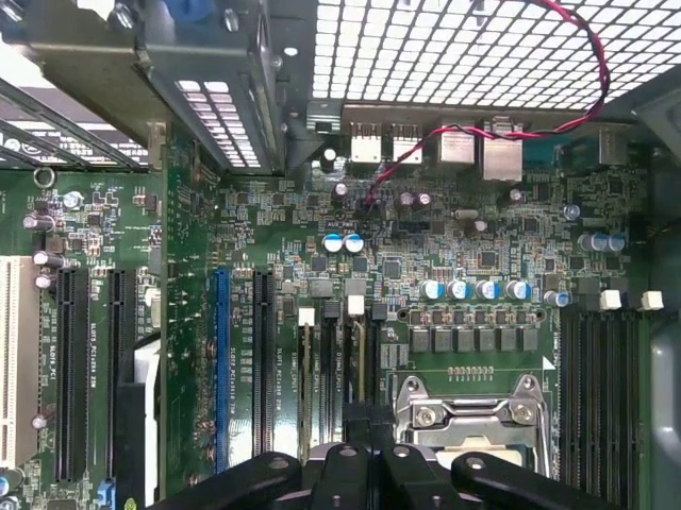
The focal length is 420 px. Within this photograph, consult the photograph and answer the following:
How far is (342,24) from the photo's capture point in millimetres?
107

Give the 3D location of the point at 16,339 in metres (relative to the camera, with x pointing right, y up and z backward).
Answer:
(-0.130, -0.032, -0.168)

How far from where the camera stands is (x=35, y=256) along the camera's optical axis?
0.561ft

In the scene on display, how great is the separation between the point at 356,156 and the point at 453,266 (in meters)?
0.068

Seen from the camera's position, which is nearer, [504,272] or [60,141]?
[60,141]

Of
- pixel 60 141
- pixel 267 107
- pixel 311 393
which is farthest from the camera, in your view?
pixel 311 393

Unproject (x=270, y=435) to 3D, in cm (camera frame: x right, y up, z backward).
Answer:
(-3.0, -7.8, -18.7)

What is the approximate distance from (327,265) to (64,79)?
0.122 m

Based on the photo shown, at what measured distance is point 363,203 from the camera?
181mm

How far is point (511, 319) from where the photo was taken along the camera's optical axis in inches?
7.81

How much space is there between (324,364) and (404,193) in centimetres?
8.4

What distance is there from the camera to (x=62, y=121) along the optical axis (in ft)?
0.417

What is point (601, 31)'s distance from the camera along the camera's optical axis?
10.9cm

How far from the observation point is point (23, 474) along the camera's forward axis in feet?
0.591

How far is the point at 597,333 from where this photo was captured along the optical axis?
0.654 ft

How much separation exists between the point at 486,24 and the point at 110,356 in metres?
0.185

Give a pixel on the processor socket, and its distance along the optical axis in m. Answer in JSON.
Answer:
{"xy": [479, 408], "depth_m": 0.192}

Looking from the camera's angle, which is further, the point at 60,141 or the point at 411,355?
the point at 411,355
